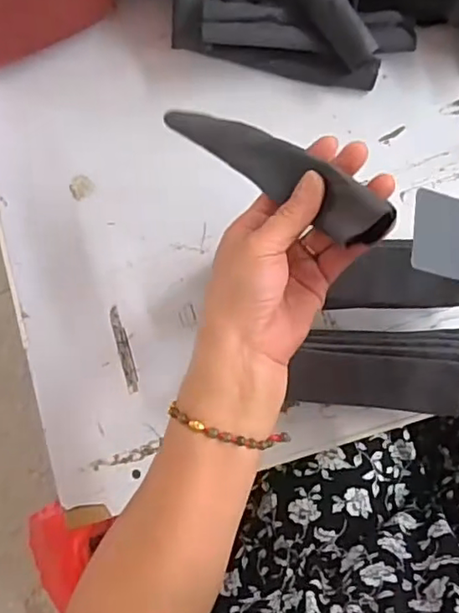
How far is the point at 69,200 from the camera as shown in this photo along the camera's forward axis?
0.576 m

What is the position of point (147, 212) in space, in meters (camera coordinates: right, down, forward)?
(-0.075, -0.087, 0.560)

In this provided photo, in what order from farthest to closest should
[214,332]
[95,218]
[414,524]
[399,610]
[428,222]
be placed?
[95,218], [414,524], [399,610], [214,332], [428,222]

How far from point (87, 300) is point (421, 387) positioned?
30.8cm

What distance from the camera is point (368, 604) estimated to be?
391 mm

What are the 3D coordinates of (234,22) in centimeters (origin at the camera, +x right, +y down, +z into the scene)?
(0.6, -24.6, 52.2)

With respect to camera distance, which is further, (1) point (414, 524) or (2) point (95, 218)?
(2) point (95, 218)

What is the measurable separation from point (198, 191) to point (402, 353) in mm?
248

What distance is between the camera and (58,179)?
58.3cm

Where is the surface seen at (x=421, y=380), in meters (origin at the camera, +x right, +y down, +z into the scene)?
(0.146, 0.056, 0.431)

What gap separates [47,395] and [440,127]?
0.427 metres

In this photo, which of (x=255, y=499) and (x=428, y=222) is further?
(x=255, y=499)

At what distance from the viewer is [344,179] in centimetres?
34.5

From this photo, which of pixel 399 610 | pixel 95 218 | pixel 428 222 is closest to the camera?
pixel 428 222

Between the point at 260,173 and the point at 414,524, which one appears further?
the point at 414,524

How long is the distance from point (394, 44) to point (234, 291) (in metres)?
0.316

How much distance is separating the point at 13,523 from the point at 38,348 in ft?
3.363

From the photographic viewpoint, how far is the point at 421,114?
1.716 feet

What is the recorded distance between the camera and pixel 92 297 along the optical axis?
55.3 cm

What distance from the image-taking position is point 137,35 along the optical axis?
1.973ft

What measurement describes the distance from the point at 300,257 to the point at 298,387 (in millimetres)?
129

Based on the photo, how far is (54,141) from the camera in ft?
1.951

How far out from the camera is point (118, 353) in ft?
1.763
